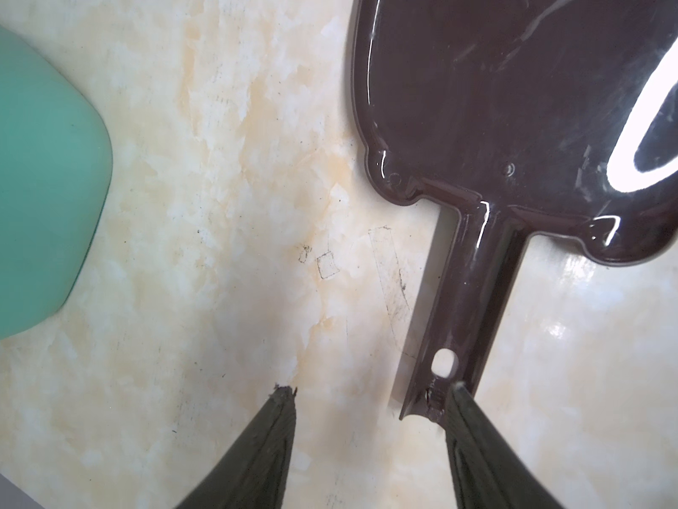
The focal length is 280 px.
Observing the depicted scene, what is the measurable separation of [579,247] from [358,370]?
12.7 centimetres

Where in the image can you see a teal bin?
[21,176]

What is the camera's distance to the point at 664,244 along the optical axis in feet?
0.33

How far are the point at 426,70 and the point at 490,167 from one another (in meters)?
0.05

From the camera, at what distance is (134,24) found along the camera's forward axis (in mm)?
188

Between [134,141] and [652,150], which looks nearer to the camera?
[652,150]

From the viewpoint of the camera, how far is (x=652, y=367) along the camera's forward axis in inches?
4.56

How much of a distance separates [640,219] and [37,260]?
1.055ft

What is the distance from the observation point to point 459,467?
8.2cm

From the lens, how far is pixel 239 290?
0.19 metres

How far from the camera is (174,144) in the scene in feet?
0.62

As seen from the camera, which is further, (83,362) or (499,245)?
(83,362)

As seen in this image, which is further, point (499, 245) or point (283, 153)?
point (283, 153)

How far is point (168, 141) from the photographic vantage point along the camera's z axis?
0.624ft

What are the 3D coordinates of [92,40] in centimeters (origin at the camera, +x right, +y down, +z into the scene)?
(-16.4, -13.4, 20.1)

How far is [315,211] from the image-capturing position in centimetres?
16.2

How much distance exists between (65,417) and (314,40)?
330 mm

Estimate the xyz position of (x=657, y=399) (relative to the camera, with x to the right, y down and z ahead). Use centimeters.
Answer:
(14.4, 6.1, 11.6)

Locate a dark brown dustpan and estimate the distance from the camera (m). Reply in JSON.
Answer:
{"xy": [549, 110], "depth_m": 0.114}
